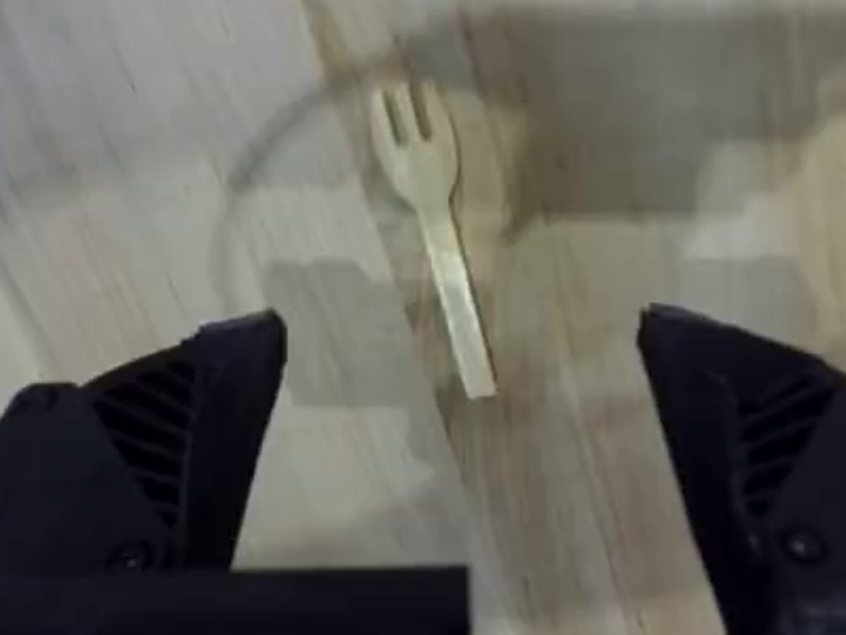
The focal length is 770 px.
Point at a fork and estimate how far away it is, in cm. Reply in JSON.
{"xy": [409, 117], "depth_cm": 24.7}
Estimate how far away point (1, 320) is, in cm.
28.3
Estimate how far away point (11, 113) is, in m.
0.255
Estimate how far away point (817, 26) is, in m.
0.238
